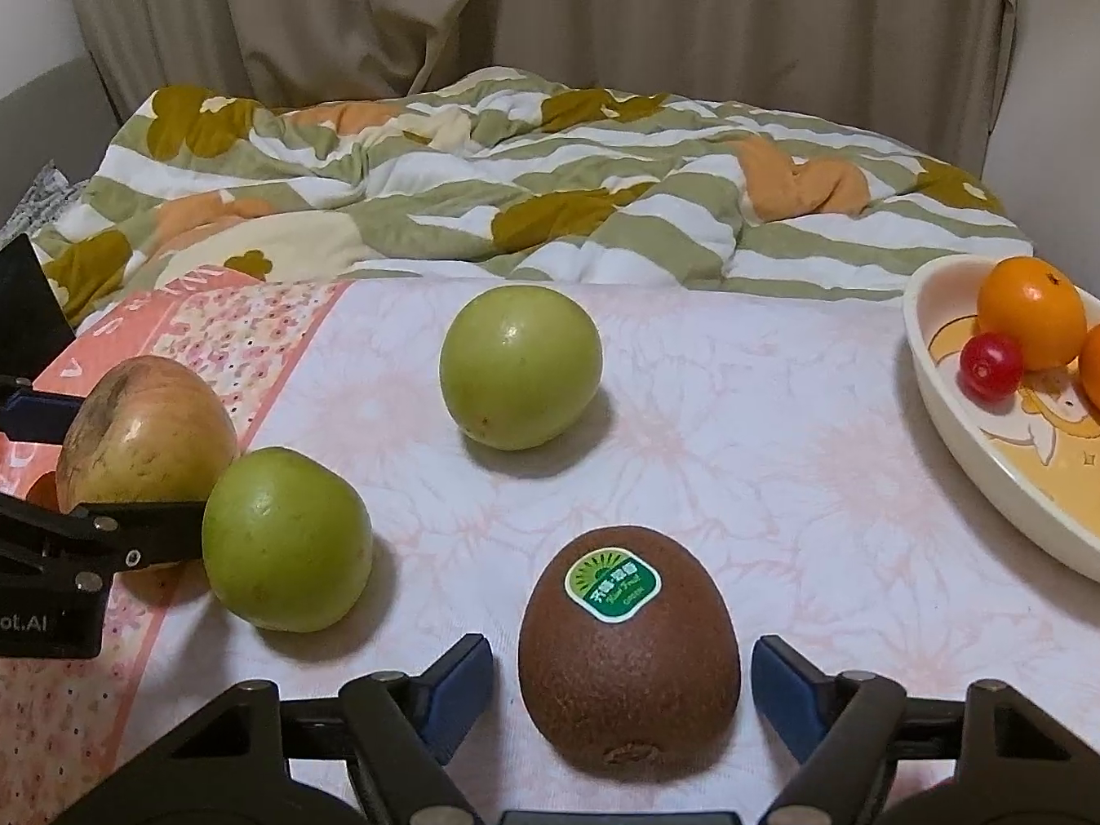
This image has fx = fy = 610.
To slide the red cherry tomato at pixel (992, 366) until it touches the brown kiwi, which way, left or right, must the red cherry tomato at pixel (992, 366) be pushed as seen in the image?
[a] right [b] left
b

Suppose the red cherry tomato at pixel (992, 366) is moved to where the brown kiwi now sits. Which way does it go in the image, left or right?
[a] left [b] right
a

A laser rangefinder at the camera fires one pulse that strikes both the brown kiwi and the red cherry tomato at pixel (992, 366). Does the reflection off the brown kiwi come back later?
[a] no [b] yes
a

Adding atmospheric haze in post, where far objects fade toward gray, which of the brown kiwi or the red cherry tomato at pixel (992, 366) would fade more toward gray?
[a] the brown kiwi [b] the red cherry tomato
b

